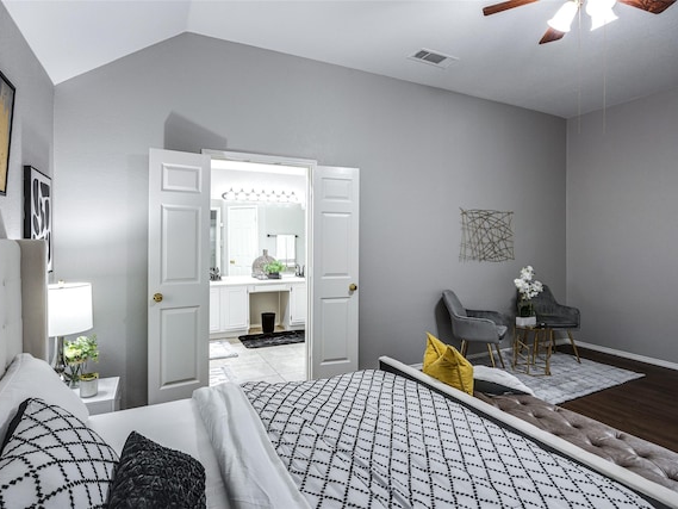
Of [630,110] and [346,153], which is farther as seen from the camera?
[630,110]

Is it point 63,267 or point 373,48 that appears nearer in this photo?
point 63,267

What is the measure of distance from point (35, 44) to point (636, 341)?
20.3 feet

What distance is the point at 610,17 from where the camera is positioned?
2.47 m

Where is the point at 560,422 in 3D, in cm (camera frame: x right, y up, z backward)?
(113, -86, -206)

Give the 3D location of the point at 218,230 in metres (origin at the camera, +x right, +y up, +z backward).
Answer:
(-1.77, 0.35, -5.73)

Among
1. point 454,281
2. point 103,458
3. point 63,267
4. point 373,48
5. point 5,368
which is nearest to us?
point 103,458

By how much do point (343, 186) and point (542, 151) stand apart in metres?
3.10

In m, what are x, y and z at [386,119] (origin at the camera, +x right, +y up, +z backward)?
(0.49, 1.39, -4.10)

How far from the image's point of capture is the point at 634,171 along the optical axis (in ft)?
15.6

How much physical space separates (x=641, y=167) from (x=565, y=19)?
10.3 ft

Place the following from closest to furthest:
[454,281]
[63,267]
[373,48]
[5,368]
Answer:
1. [5,368]
2. [63,267]
3. [373,48]
4. [454,281]

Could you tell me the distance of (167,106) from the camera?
10.2ft

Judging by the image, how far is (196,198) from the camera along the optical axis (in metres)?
3.05

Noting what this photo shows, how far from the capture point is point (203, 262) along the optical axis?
310cm

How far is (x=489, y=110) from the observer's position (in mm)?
4754

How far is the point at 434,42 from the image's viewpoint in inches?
132

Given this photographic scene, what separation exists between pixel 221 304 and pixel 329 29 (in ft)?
11.8

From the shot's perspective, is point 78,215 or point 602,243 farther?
point 602,243

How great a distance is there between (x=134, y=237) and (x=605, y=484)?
3079mm

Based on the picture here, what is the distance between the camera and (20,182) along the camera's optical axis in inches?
77.4

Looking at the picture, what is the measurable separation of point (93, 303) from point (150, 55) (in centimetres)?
195

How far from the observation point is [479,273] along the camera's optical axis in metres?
4.75
